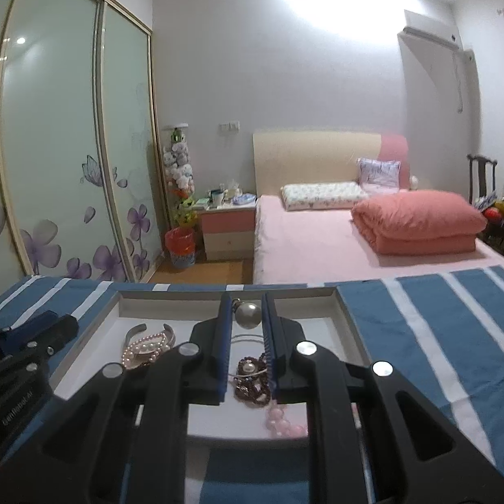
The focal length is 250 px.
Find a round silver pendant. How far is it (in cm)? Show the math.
Position in the image: (249, 316)
Opposite edges: (242, 327), (249, 302)
Size in the image = √((249 - 242)² + (327 - 302)²) = 26 px
Real size ≈ 1.3 cm
Distance = focal length × real size / size in the image = 250 × 1.3 / 26 = 12.5 cm
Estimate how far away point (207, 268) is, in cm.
201.2
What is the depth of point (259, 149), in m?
2.034
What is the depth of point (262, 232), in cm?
145.4
